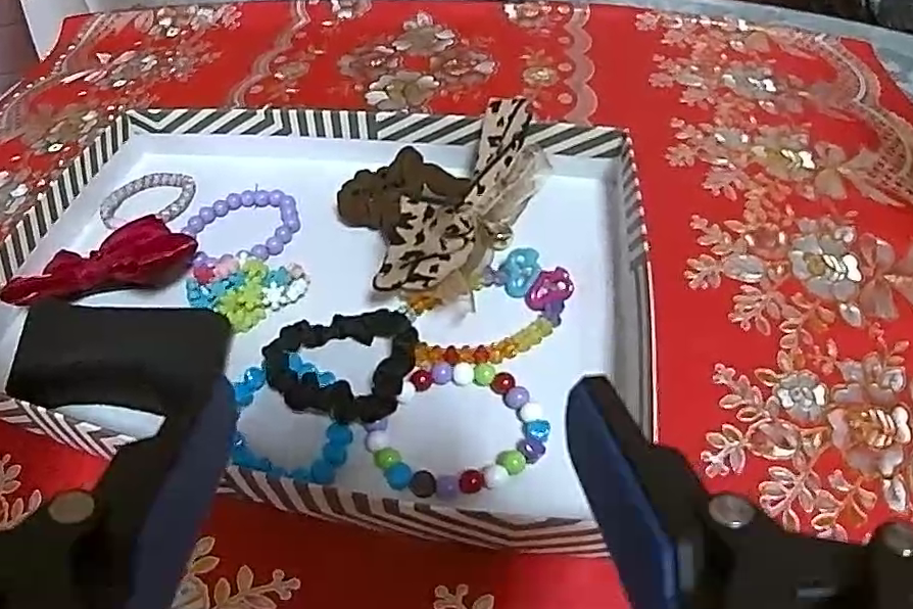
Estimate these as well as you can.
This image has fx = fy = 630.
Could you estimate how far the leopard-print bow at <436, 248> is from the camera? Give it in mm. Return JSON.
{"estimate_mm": 279}
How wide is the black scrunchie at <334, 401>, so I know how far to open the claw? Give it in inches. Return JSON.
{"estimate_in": 2.6}
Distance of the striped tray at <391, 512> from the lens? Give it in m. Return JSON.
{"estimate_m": 0.192}
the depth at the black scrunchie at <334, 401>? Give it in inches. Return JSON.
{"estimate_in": 9.8}
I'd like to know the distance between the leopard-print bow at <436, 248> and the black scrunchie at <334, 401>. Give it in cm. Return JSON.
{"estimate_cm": 8.1}
